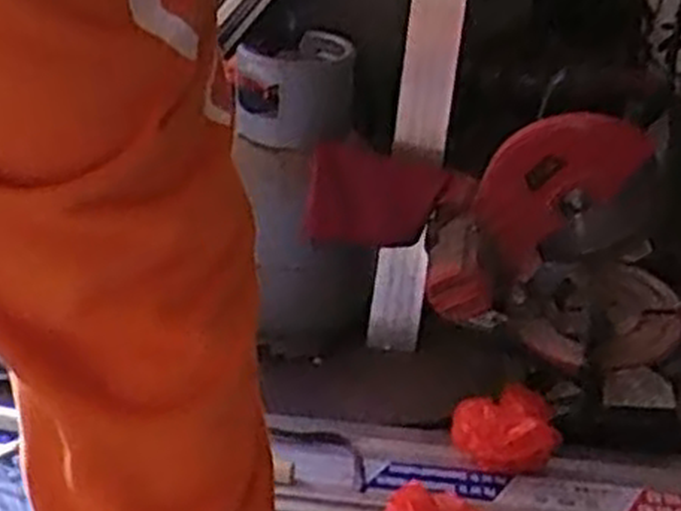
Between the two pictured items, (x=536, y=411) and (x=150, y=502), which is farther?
(x=536, y=411)

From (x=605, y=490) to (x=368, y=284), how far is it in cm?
56.1

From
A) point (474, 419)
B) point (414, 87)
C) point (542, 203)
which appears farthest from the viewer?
point (414, 87)

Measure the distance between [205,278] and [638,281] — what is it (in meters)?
1.301

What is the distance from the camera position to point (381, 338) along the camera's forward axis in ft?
5.495

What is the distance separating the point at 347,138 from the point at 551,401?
532 millimetres

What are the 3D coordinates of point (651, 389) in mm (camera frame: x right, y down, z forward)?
(445, 191, 1346)

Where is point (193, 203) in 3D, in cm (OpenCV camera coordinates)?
(-5.2, -1.8, 32.5)

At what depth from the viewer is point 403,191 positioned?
148.0 cm

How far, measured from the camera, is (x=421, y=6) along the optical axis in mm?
1580

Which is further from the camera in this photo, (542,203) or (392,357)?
(392,357)

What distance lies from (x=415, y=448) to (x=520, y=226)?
392 millimetres

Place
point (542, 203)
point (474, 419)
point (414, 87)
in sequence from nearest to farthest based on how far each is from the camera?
point (474, 419) < point (542, 203) < point (414, 87)

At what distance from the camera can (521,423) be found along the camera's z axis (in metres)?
1.291

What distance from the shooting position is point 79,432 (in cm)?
34.1

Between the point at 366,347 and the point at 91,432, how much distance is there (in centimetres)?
134.4

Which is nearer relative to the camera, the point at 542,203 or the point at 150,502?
the point at 150,502

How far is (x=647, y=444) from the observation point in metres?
1.306

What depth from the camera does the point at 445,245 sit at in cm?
143.4

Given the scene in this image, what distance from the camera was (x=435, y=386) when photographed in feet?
5.278

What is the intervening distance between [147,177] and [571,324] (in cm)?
124.9

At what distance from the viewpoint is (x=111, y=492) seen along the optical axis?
0.341 m

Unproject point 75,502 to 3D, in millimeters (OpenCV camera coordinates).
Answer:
(-98, 92, 343)
